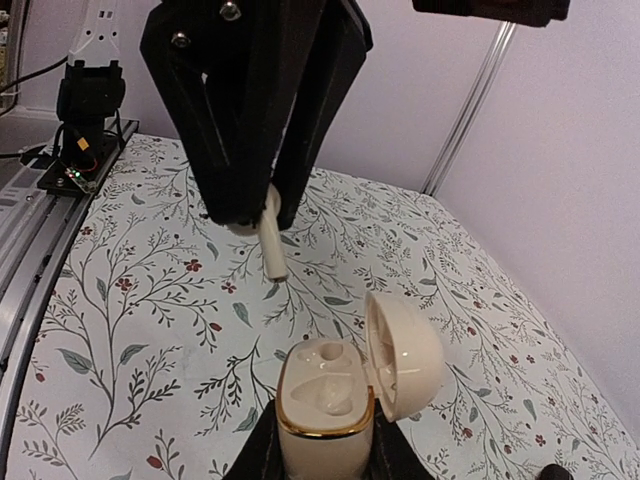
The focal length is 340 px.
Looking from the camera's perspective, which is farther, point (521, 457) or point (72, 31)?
point (72, 31)

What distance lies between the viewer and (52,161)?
0.379 metres

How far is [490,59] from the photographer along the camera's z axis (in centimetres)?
69.4

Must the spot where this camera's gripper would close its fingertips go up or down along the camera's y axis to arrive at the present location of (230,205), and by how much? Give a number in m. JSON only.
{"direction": "up", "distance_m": 0.061}

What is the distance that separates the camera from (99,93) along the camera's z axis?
33.4 cm

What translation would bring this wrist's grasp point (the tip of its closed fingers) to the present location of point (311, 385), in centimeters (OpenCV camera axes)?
(-0.4, -1.6, -1.5)

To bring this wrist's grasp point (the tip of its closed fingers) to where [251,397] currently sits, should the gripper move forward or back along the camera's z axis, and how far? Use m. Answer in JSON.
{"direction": "forward", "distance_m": 0.144}

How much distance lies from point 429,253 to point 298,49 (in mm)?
513

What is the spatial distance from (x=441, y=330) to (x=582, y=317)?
319 millimetres

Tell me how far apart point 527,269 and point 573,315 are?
0.139m

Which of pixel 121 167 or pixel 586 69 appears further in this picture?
pixel 586 69

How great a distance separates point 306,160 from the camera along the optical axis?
10.1 centimetres

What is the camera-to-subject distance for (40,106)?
49.0cm

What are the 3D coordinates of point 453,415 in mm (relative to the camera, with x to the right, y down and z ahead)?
(128, 171, 282)

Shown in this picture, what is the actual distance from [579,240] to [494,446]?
1.399ft

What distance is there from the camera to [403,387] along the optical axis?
0.071 metres

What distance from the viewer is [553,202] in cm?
55.1

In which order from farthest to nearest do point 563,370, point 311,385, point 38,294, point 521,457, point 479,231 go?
point 479,231 > point 563,370 > point 521,457 > point 38,294 > point 311,385

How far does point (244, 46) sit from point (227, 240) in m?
0.315

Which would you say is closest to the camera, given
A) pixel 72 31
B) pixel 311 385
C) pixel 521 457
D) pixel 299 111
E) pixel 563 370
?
pixel 311 385

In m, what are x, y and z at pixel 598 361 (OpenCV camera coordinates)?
(0.466, 0.208, 0.415)

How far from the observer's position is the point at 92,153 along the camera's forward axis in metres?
0.366

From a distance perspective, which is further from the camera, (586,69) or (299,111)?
(586,69)

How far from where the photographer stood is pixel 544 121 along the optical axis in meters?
0.576

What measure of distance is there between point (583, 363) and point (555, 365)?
10.8 centimetres

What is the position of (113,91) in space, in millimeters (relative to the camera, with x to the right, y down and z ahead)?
(-262, -184, 348)

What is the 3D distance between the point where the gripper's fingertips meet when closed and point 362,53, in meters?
0.124
